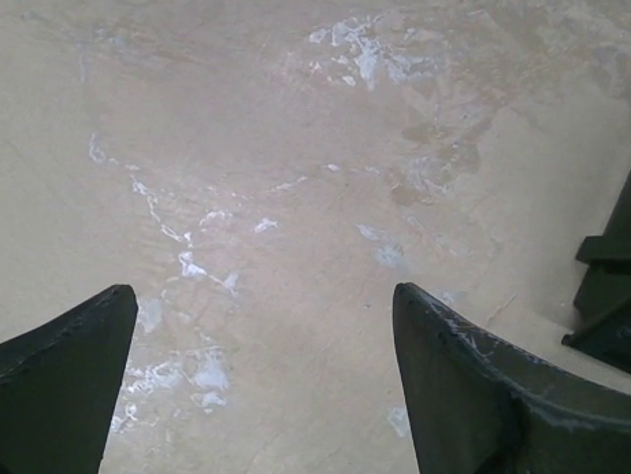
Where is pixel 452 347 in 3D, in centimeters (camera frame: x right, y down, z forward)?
(2.5, 2.0, 9.9)

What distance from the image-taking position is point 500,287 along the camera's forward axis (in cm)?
31.2

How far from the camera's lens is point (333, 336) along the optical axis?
12.06 inches

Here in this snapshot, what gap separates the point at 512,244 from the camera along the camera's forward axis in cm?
31.3

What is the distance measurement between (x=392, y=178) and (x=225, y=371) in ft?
0.48

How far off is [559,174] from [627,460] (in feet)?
0.96

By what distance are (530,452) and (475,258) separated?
252 mm

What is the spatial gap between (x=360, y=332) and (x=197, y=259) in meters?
0.10

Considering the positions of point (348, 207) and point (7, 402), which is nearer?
point (7, 402)

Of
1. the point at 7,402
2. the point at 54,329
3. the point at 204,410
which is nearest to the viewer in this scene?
the point at 7,402

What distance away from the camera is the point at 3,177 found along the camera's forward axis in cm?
30.1

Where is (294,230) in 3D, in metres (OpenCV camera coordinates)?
(-0.012, -0.004, 0.307)

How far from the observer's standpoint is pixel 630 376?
0.31 m

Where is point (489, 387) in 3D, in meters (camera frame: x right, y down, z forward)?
(0.026, 0.022, 0.082)

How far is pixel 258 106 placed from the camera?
1.014ft

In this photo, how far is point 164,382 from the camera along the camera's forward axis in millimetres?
302

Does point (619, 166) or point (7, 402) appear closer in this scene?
point (7, 402)

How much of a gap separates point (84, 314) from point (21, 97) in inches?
9.79

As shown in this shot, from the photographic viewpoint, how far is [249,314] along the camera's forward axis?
305mm

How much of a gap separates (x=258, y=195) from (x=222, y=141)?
0.04 meters

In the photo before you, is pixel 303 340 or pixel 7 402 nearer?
pixel 7 402

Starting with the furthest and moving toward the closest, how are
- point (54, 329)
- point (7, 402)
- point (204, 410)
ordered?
point (204, 410)
point (54, 329)
point (7, 402)

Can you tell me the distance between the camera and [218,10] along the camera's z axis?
31.0 cm
